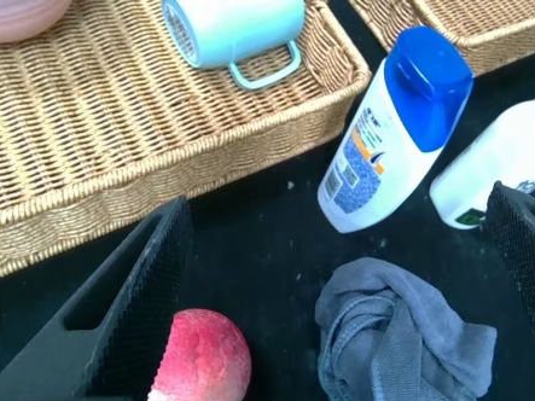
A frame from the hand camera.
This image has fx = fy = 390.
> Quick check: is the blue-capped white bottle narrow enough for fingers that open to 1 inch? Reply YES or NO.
NO
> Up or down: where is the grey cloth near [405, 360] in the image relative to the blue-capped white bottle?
Down
